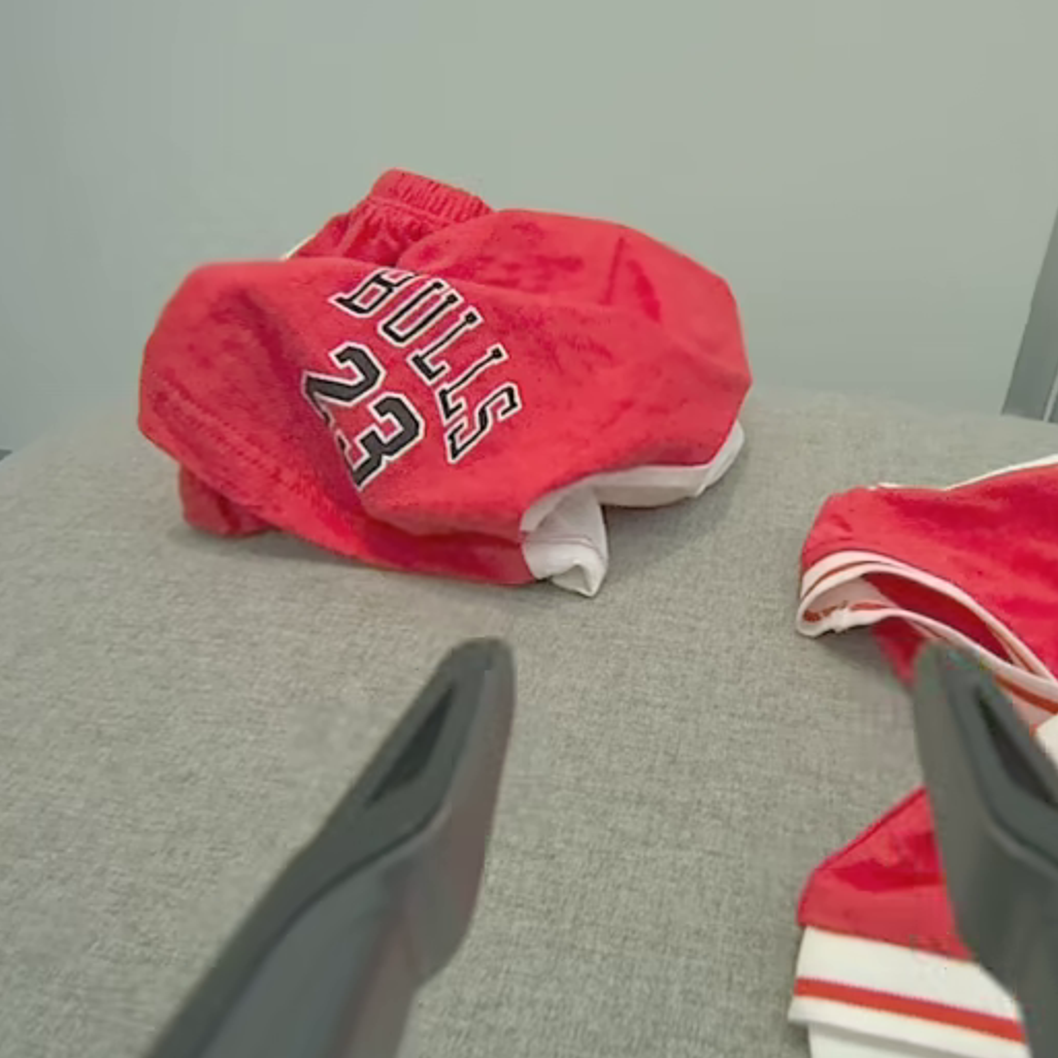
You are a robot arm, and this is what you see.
the garment @ column 440, row 382 maximum length = 17 cm
